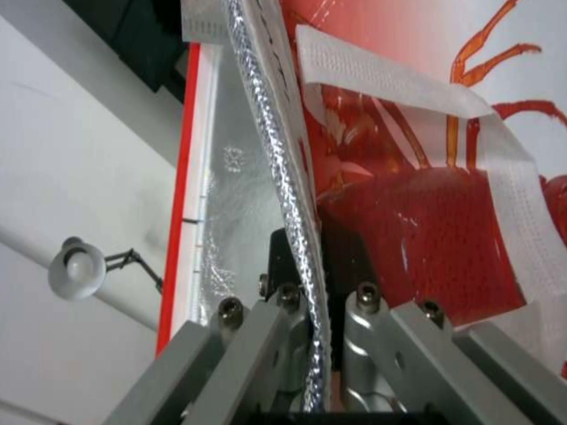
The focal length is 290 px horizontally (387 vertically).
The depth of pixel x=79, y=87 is 30 in.
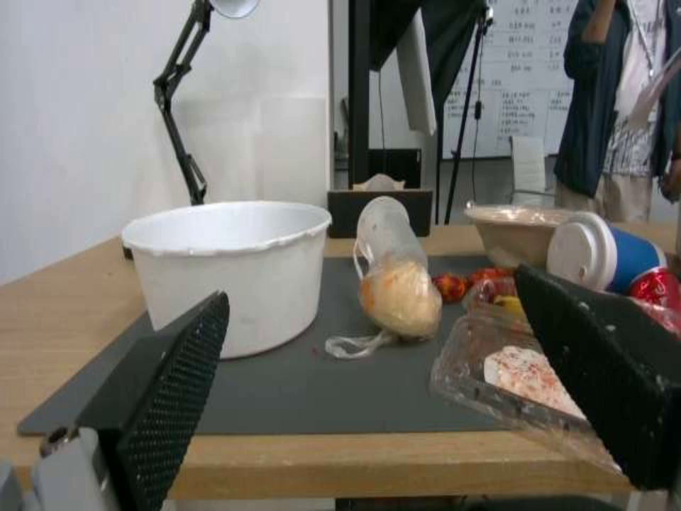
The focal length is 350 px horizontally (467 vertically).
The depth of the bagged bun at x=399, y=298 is 13 in.
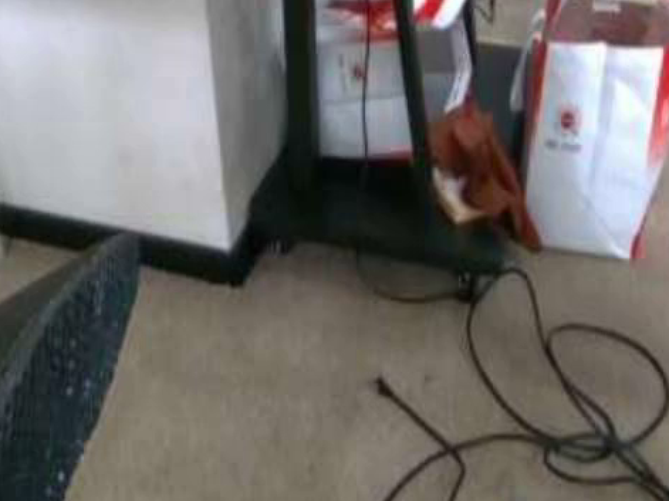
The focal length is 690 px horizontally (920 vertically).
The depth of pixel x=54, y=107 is 43 in.
